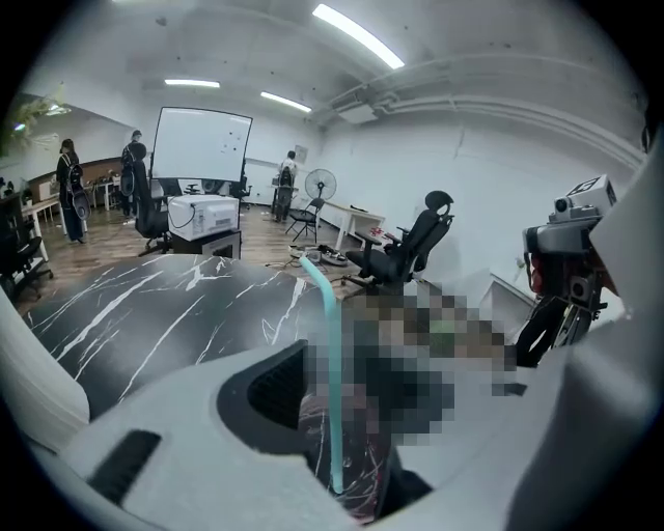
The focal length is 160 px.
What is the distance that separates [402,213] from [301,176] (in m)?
3.748

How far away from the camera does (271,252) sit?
80.50 inches

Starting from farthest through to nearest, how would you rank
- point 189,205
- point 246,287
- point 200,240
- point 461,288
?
point 461,288
point 200,240
point 189,205
point 246,287

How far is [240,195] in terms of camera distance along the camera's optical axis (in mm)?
3799

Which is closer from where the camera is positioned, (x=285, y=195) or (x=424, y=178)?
(x=424, y=178)

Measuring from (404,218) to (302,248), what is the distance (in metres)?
1.860

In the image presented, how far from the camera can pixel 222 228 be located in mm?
984

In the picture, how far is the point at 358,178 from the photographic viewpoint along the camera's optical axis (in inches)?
135.71

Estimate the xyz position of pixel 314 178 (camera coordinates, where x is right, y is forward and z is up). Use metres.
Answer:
(-0.404, 3.573, 2.114)

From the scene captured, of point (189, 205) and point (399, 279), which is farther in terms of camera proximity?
point (399, 279)

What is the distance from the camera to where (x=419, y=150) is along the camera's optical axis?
2.194 meters

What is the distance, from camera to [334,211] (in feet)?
14.215

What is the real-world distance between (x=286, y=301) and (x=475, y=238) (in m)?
2.535

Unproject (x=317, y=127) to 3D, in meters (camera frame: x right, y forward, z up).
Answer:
(-0.438, 4.194, 4.561)

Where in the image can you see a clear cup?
[354,472]

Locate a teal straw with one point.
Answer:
[332, 373]

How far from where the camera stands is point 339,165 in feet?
12.989

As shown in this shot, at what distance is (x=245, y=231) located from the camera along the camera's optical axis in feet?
8.159

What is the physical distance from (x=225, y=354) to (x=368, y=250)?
116.7 cm

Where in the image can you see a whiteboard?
(201, 146)
